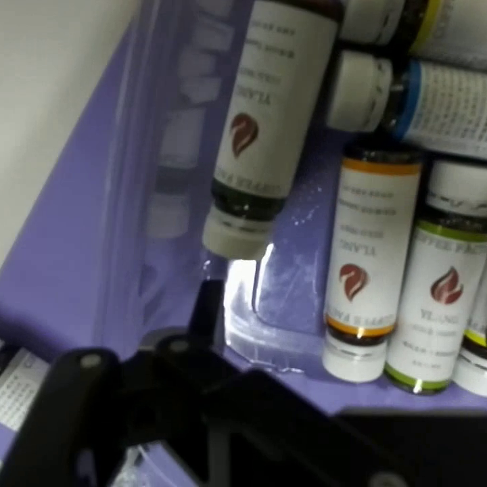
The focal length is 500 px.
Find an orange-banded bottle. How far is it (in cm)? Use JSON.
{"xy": [382, 164], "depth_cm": 14.2}
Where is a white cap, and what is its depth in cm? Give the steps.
Location: (364, 72)
Opposite edges: (350, 131), (369, 54)
Span in the image = √((369 - 350)² + (131 - 54)²) = 79 px
Physical span ≈ 2.1 cm
Depth = focal length × physical span / span in the image = 500 × 2.1 / 79 = 13.3 cm
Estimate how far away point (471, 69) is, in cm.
14.0
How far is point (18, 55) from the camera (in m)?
0.153
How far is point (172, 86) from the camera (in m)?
0.158
